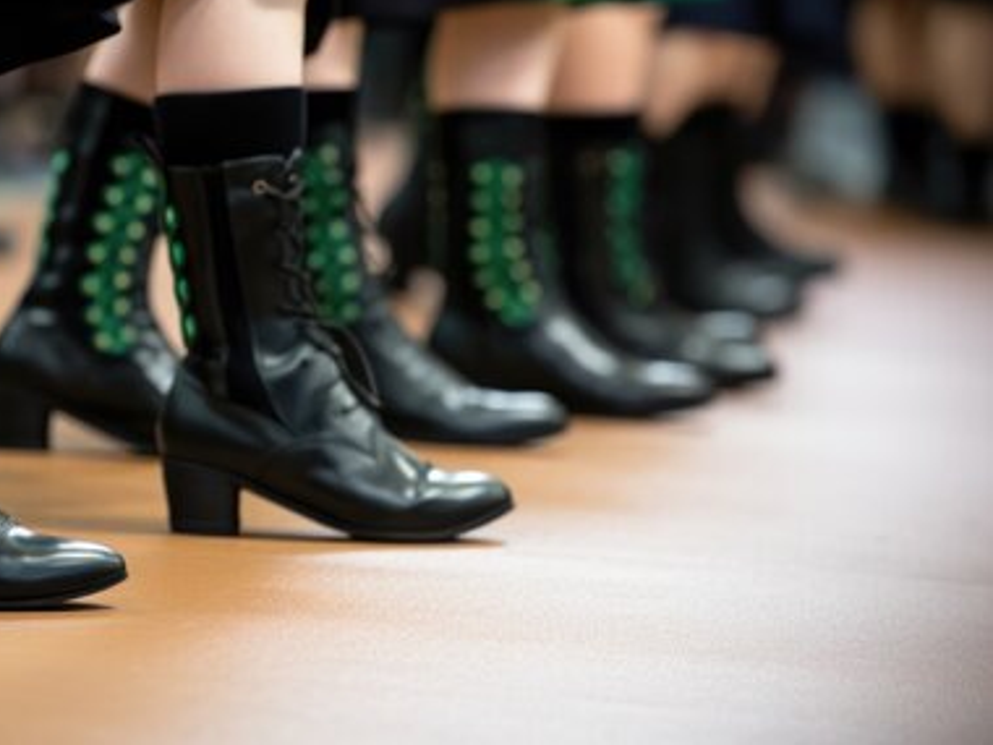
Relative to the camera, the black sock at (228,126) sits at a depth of 2378 millimeters.
